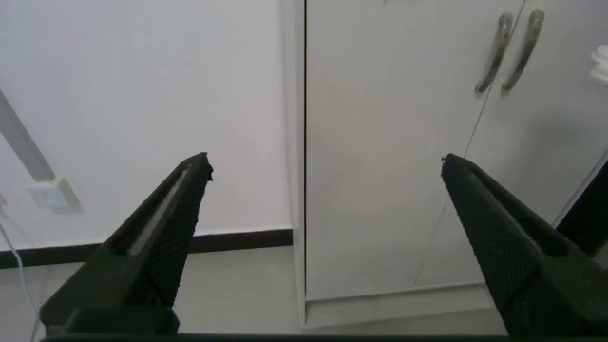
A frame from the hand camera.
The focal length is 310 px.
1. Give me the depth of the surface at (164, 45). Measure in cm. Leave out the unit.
60.0
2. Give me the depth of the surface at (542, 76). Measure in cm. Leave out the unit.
41.3
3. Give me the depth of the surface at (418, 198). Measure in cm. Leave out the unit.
53.0
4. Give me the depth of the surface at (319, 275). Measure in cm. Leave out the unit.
63.1
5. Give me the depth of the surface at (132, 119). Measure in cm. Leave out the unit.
67.6
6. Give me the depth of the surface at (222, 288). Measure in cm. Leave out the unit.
85.9
